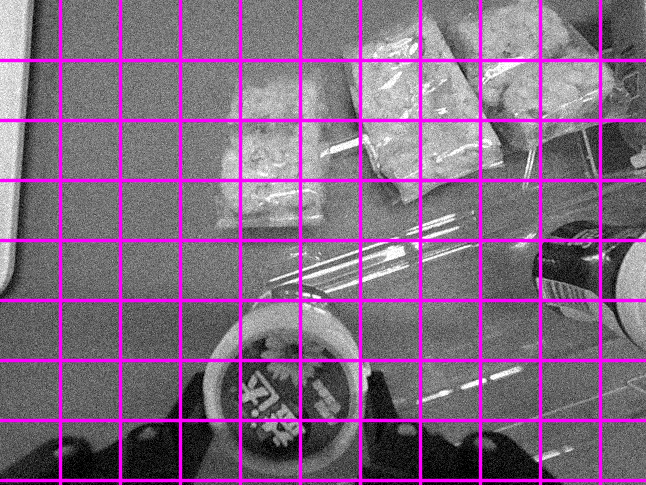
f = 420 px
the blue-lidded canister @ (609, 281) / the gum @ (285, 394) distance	5.0 inches
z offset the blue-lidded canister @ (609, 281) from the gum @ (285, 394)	0.9 inches
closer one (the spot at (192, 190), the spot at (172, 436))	the spot at (172, 436)
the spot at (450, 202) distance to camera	12.1 inches
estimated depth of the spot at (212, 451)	12.2 inches
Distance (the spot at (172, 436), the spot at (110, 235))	9.1 inches
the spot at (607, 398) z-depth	12.3 inches
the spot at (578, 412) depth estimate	12.3 inches
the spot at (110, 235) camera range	12.0 inches
